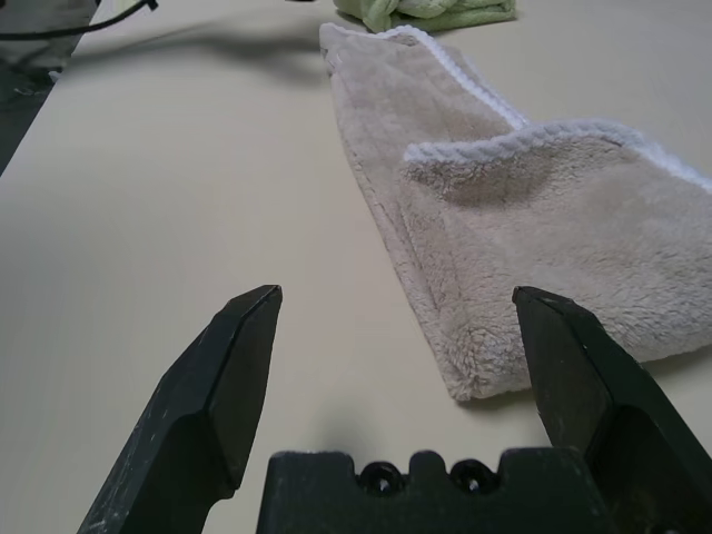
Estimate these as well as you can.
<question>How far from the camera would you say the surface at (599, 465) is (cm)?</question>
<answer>I'd say 8.1 cm.</answer>
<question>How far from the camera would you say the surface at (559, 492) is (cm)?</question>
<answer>I'd say 5.7 cm.</answer>
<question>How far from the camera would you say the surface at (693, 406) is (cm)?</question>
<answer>I'd say 15.8 cm.</answer>
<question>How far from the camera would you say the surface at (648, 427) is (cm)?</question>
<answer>I'd say 7.2 cm.</answer>
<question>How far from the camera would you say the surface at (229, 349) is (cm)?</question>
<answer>I'd say 8.7 cm.</answer>
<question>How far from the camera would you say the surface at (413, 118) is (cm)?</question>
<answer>I'd say 29.2 cm.</answer>
